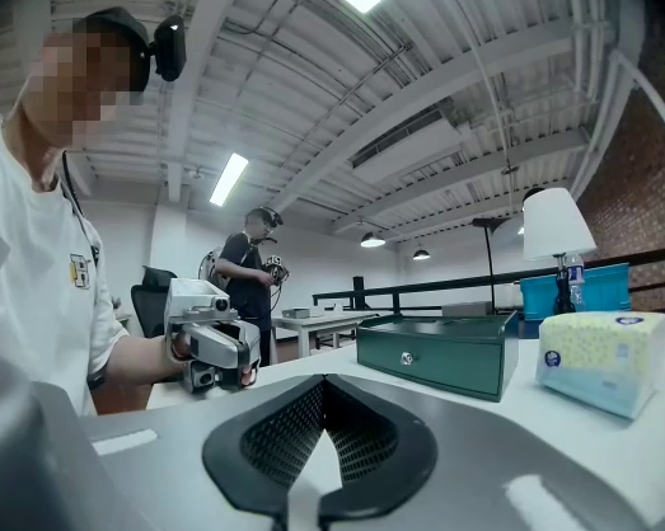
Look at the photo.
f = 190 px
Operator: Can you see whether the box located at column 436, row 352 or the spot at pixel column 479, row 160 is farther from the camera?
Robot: spot at pixel column 479, row 160
